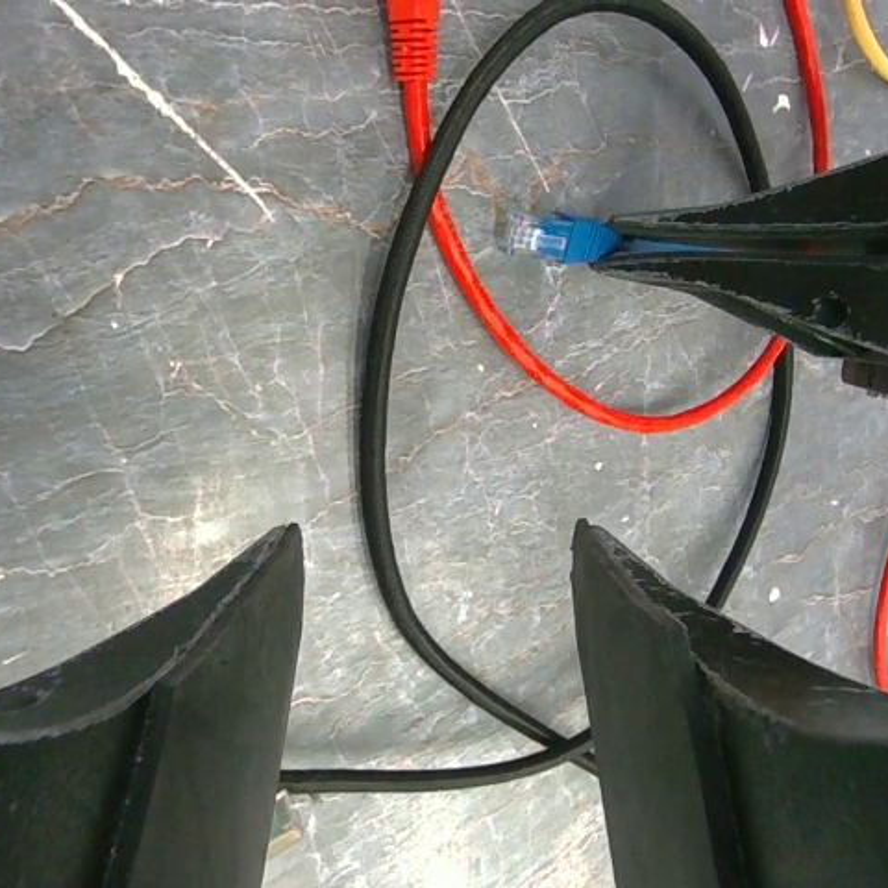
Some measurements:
hand lateral shift for the red plug at (411, 37)	0.7 cm to the left
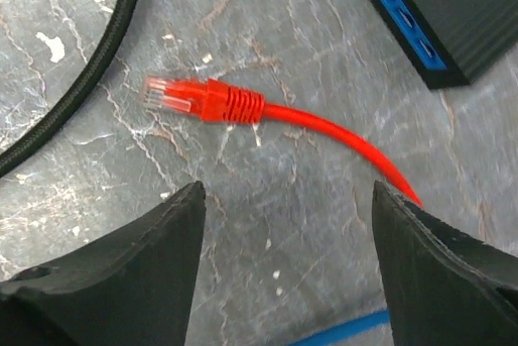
hand lateral shift for the red plug at (212, 100)	2.7 cm to the left
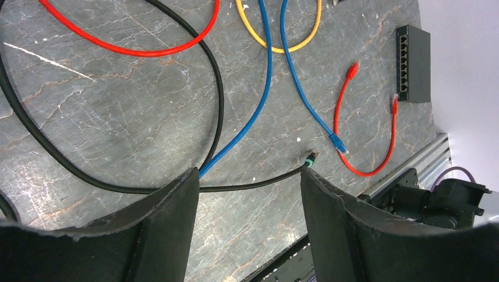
hand lateral shift for the red plug at (354, 67)	18.5 cm to the right
